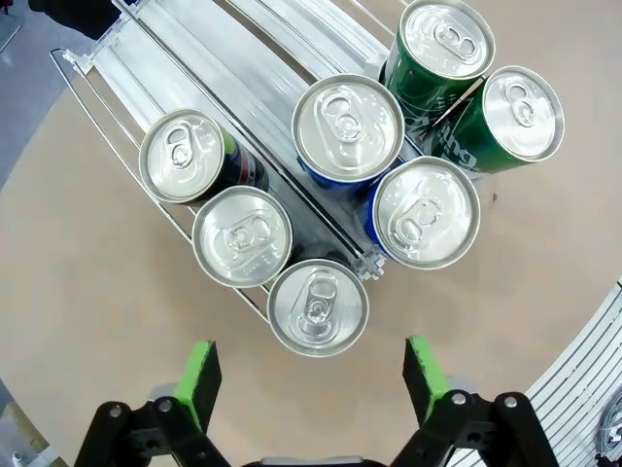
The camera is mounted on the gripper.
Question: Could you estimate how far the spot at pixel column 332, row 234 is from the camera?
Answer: 29.4 centimetres

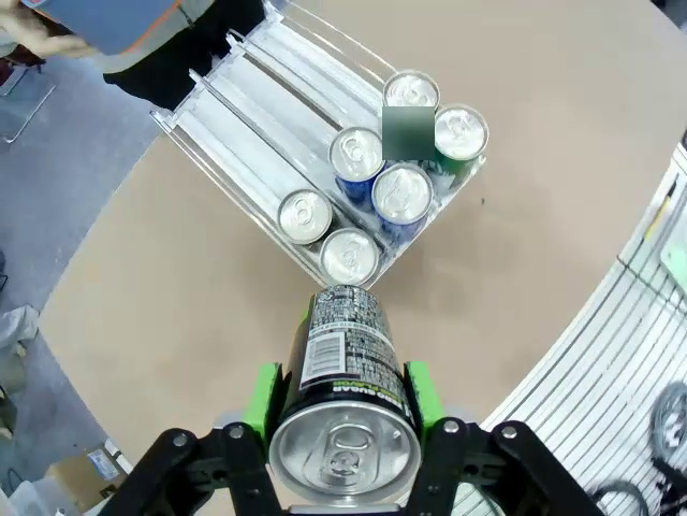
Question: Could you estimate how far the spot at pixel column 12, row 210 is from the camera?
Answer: 158.8 centimetres

